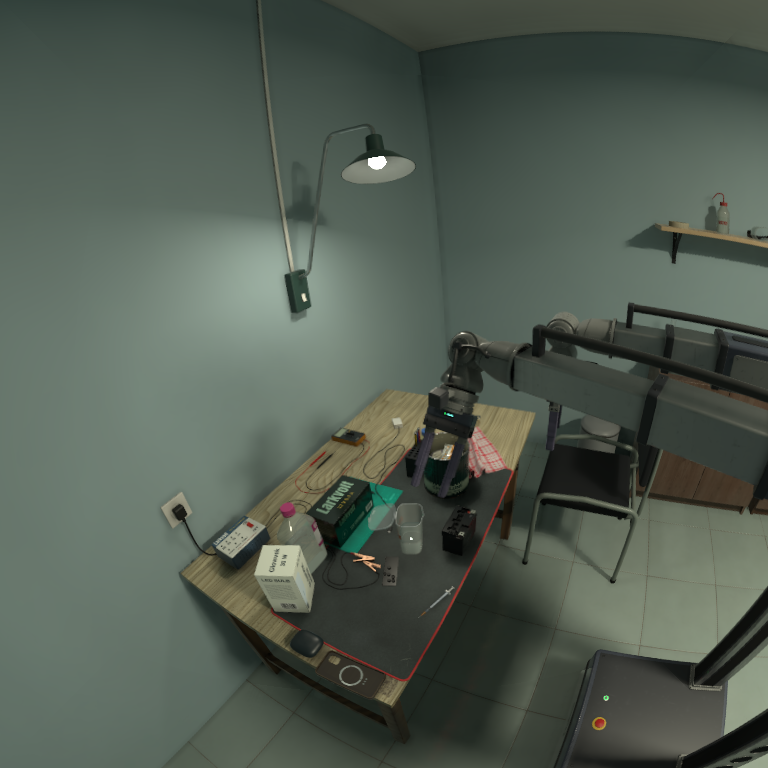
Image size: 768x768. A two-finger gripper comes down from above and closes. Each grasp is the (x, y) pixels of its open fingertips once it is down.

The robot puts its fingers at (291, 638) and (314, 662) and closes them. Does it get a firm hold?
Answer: Yes

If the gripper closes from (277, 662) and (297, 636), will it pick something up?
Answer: No

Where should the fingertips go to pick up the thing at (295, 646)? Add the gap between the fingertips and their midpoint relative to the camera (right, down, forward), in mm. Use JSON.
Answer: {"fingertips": [[295, 657], [315, 631]], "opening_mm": 84, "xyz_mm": [-183, 609, 770]}

